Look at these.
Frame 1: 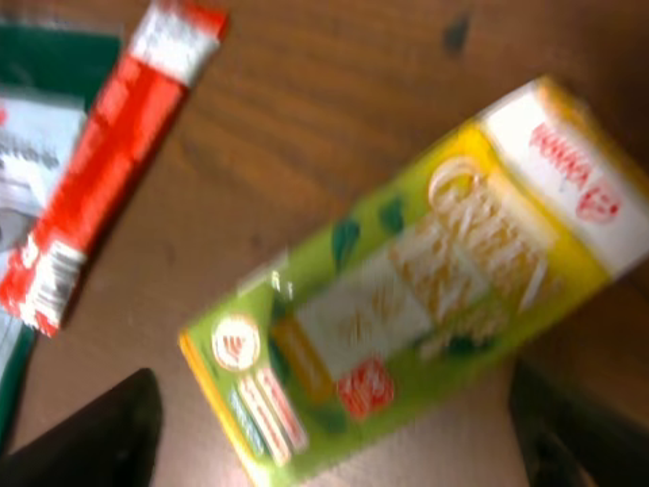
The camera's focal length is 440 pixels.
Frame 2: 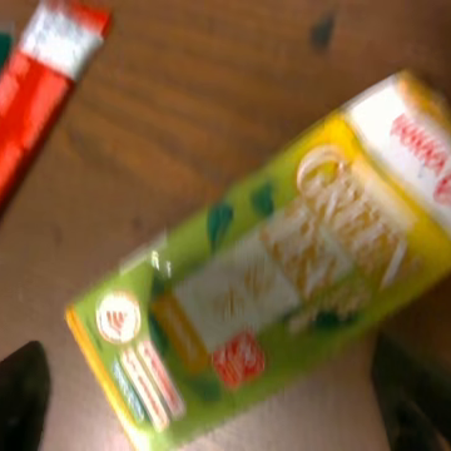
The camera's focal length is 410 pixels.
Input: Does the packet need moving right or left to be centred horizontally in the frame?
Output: Left
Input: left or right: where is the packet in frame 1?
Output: Right
